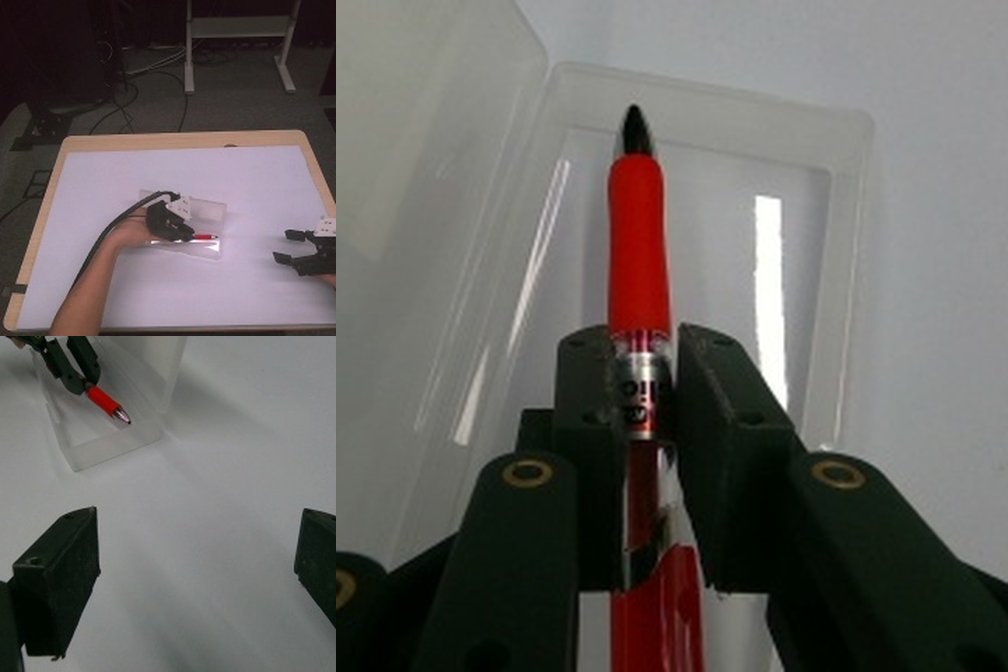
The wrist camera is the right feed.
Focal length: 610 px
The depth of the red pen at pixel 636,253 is 10.0 centimetres.
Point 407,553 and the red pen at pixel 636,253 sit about 7.3 centimetres from each other.
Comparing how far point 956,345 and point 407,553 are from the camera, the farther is point 956,345.
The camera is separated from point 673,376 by 9.8 centimetres.
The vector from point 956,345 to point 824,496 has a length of 9.0 centimetres.
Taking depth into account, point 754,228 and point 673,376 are 6.2 centimetres apart.
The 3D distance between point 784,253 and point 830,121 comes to 4.0 centimetres.
